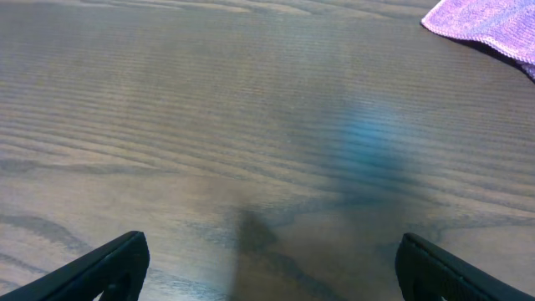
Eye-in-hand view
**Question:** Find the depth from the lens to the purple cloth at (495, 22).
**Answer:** It's roughly 238mm from the lens.

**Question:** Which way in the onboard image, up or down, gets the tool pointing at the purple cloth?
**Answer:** Go up.

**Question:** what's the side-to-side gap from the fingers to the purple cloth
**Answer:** From here, 200mm to the right.

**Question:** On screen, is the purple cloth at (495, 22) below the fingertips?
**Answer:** No.

